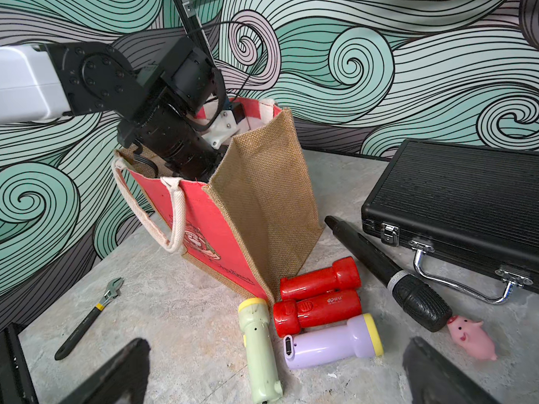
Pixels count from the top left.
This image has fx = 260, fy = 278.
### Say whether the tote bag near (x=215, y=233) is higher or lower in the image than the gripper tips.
higher

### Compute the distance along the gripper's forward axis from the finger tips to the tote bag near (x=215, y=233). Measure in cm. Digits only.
22.2

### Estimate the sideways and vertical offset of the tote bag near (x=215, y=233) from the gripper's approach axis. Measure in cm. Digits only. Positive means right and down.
(-7.4, 9.1)

